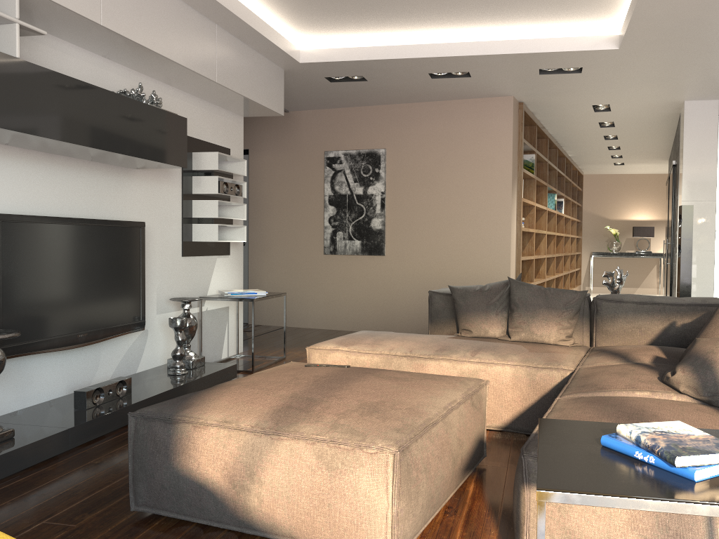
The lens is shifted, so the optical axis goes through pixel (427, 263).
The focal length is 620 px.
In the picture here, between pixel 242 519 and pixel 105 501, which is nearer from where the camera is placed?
pixel 242 519

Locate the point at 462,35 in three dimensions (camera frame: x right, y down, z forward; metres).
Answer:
(0.29, -1.85, 5.02)

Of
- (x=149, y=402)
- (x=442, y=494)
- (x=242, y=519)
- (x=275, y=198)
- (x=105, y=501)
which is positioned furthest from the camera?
(x=275, y=198)

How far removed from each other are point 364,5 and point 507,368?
2811mm

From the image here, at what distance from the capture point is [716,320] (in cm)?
276

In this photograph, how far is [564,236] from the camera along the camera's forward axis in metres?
10.2

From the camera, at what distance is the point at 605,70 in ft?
17.4

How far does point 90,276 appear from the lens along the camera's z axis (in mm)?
3481

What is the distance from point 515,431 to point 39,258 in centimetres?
257

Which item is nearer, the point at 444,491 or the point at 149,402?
the point at 444,491

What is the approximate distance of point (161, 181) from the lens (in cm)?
433

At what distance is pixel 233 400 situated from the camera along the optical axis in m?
2.24

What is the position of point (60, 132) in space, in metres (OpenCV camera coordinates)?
(-1.74, -0.62, 2.92)

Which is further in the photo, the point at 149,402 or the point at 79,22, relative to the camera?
the point at 149,402

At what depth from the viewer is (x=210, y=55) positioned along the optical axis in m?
4.22

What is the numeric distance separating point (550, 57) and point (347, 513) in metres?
4.11

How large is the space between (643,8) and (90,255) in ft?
12.0

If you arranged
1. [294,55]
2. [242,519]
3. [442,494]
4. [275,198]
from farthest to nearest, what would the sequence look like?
[275,198], [294,55], [442,494], [242,519]

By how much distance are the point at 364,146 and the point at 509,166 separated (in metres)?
1.66

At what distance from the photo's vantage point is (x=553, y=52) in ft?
15.9

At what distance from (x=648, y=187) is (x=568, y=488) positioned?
12638mm

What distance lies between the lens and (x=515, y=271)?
6.52 metres

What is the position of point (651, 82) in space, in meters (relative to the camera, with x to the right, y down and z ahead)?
(2.06, -1.66, 5.67)
